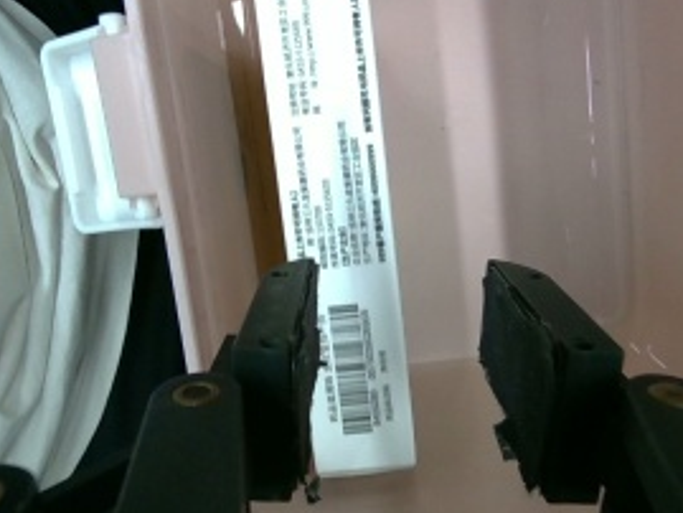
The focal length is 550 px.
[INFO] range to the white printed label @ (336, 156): 0.143 m
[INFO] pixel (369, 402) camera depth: 0.152 m
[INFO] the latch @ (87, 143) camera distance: 0.137 m
